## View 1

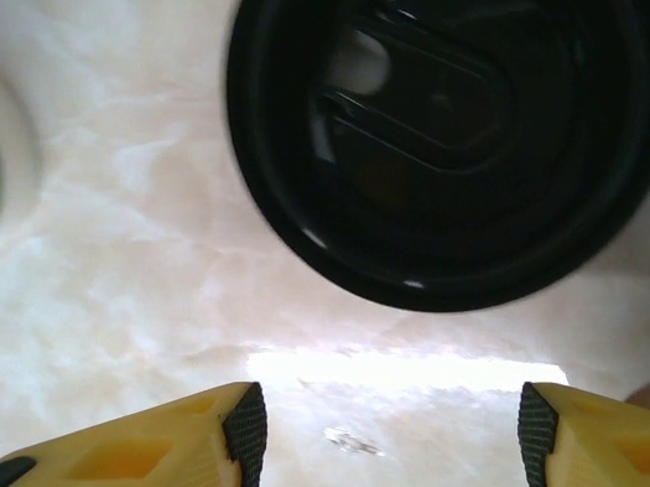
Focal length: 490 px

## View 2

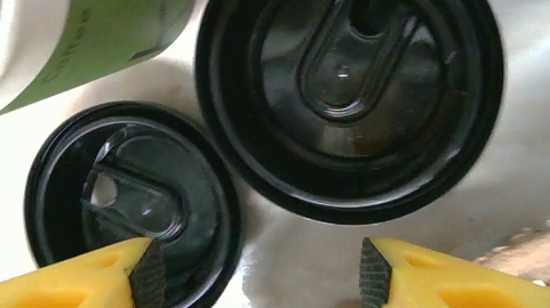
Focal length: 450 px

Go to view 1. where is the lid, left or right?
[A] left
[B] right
B
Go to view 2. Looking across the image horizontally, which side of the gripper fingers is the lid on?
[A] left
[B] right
A
